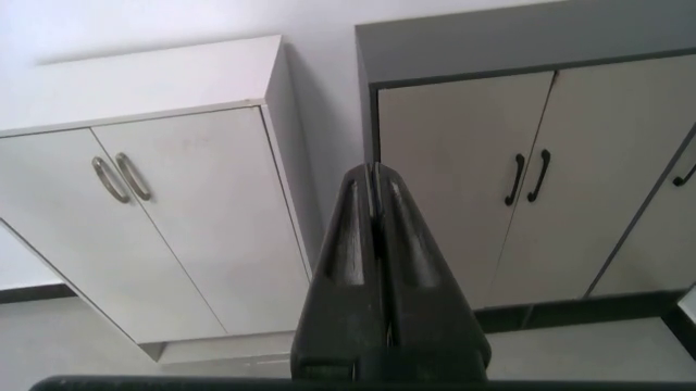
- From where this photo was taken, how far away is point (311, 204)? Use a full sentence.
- The depth of point (311, 204) is 91.5 cm.
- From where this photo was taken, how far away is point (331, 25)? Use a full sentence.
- The depth of point (331, 25) is 74.5 cm.
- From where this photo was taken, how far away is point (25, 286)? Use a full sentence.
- The depth of point (25, 286) is 125.3 cm.
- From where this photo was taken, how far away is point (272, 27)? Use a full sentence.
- The depth of point (272, 27) is 74.1 cm.
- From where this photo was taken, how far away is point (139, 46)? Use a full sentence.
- The depth of point (139, 46) is 75.1 cm.
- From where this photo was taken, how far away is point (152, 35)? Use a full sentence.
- The depth of point (152, 35) is 73.8 cm.
